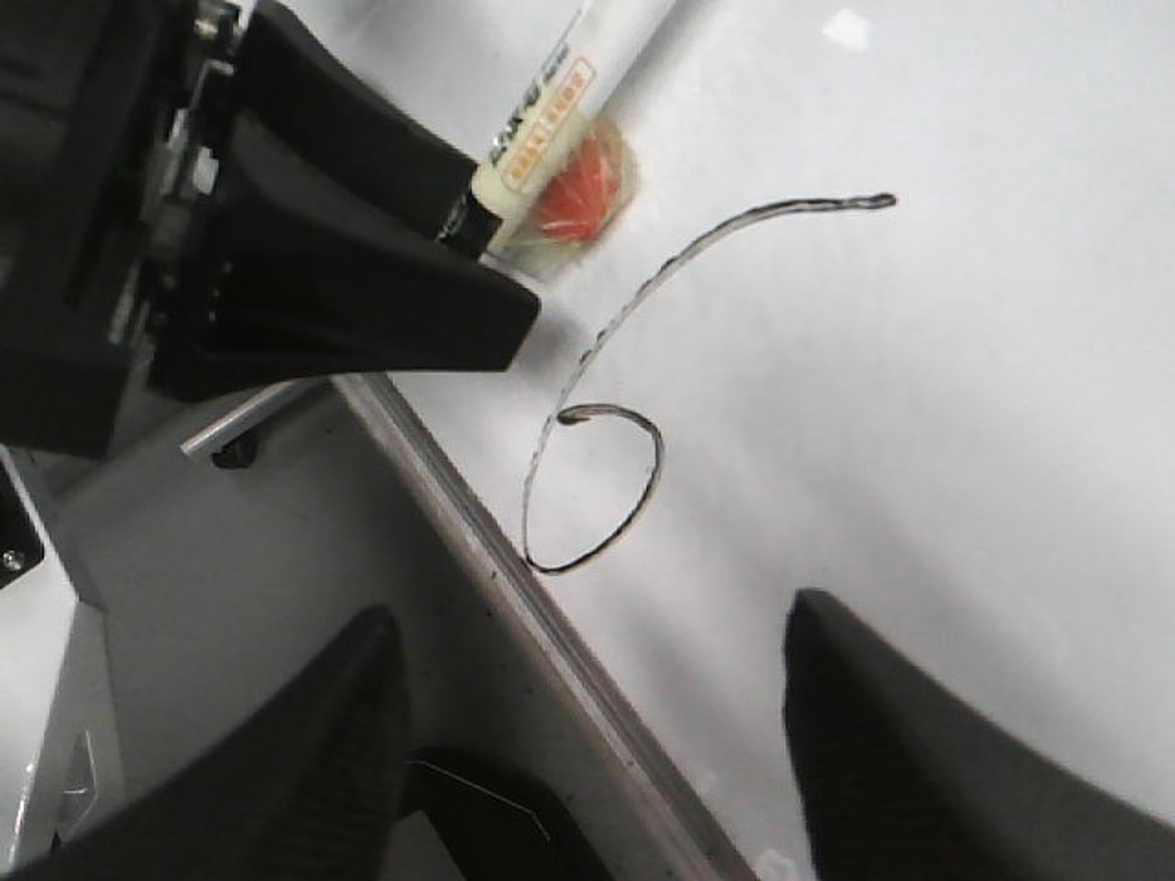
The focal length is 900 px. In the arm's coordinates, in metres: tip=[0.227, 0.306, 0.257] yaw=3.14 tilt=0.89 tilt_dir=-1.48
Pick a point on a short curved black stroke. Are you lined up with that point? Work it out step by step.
Short curved black stroke: at (564, 413)
Where the gripper would land if lowered straight down: (663, 801)
Error right in the picture ~ -0.017 m
Error up in the picture ~ 0.093 m
Picture right, in the arm's axes = (cos(yaw), sin(yaw)) = (cos(3.14), sin(3.14)) = (-1.000, 0.002)
Picture up, in the arm's axes = (-sin(yaw), cos(yaw)) = (-0.002, -1.000)
Move = error right * picture right + error up * picture up = -0.017 * (-1.000, 0.002) + 0.093 * (-0.002, -1.000) = (0.017, -0.093) m
Goal = tip + move = (0.227, 0.306) + (0.017, -0.093) = (0.244, 0.213) m
Distance to move = sqrt(0.017**2 + (-0.093)**2) = 0.095 m
Lined up (within 0.02 m)? 0.095 >= 0.02, so no
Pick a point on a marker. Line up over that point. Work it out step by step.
Marker: at (610, 32)
Where the gripper would land if lowered straight down: (663, 801)
Error right in the picture ~ 0.006 m (measured in the arm's xy plane; from this camera angle, the point appears left of the landing spot)
Error up in the picture ~ 0.138 m
Picture right, in the arm's axes = (cos(yaw), sin(yaw)) = (cos(3.14), sin(3.14)) = (-1.000, 0.002)
Picture up, in the arm's axes = (-sin(yaw), cos(yaw)) = (-0.002, -1.000)
Move = error right * picture right + error up * picture up = 0.006 * (-1.000, 0.002) + 0.138 * (-0.002, -1.000) = (-0.006, -0.138) m
Goal = tip + move = (0.227, 0.306) + (-0.006, -0.138) = (0.221, 0.168) m
Distance to move = sqrt((-0.006)**2 + (-0.138)**2) = 0.138 m
Lined up before moving (within 0.02 m)? 0.138 >= 0.02, so no
